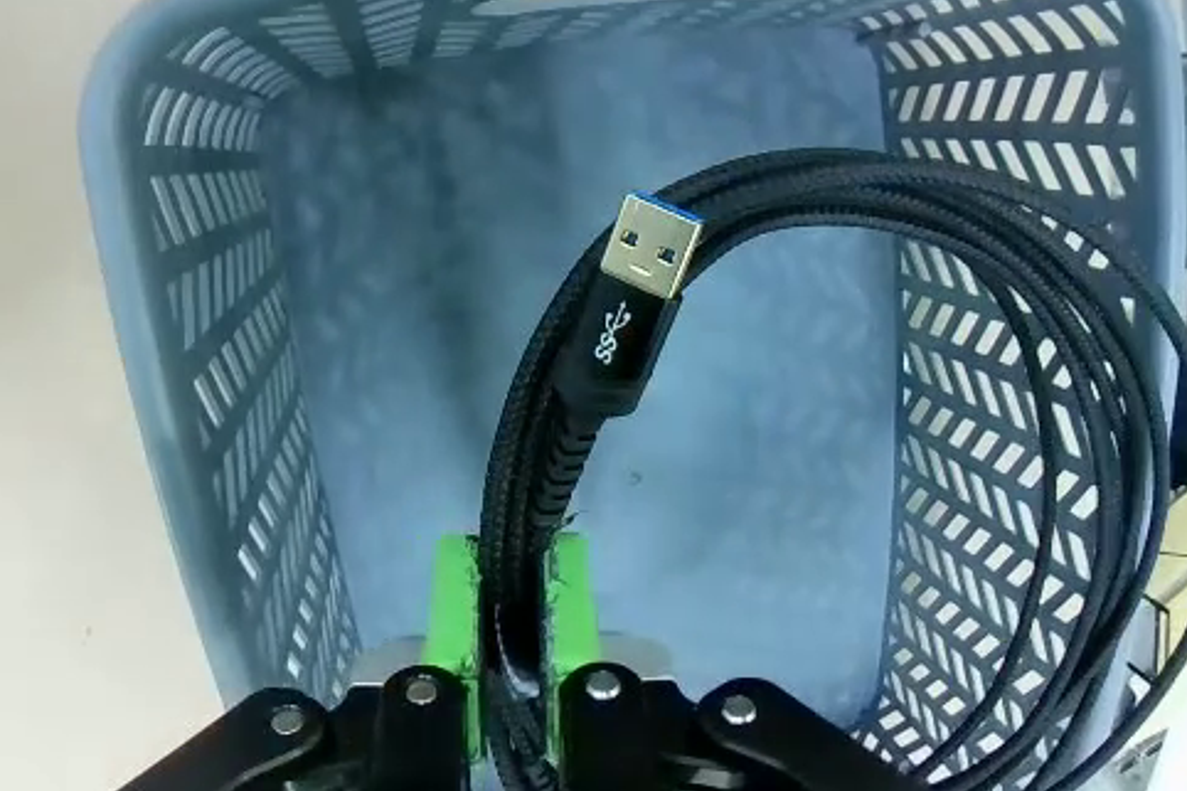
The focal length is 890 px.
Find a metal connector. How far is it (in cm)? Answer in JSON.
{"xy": [656, 237], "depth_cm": 12.6}
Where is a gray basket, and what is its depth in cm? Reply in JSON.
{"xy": [355, 151], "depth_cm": 25.5}
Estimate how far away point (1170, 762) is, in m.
0.428
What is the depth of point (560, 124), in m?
0.262
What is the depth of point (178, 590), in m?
0.284
